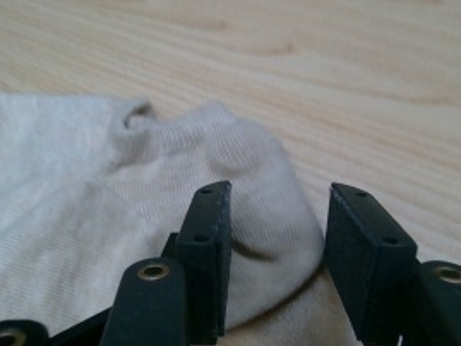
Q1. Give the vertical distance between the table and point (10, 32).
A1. About 0.0 centimeters.

